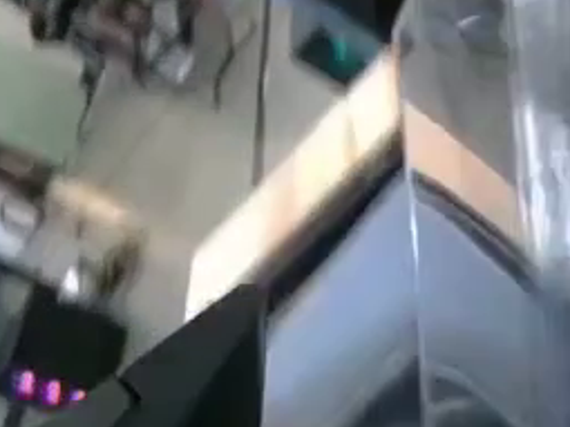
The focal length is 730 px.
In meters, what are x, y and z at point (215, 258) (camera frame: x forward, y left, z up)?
(0.513, 0.048, -0.031)

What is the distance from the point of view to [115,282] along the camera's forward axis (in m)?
3.53

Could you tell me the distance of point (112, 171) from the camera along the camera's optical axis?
416.9cm

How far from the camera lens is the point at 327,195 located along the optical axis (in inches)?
15.75

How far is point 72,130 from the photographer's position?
161.71 inches

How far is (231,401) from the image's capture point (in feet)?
0.27

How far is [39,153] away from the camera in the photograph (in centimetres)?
405.5

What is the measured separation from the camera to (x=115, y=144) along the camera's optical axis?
13.699 feet

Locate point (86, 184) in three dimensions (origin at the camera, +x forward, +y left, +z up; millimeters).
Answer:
(4126, 1103, 164)

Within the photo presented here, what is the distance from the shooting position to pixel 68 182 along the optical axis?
4077 mm

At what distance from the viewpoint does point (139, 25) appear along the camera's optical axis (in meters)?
4.14
